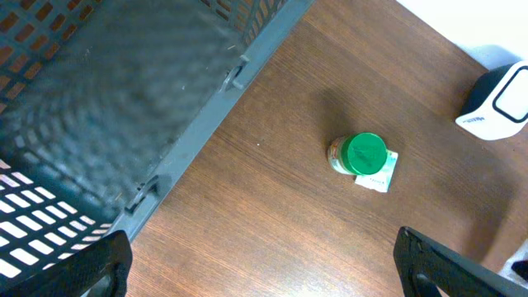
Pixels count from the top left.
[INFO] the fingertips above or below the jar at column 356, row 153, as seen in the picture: below
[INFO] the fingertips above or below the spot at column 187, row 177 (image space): below
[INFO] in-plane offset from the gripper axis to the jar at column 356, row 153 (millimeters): right 139, down 113
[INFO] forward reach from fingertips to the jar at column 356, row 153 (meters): 0.291
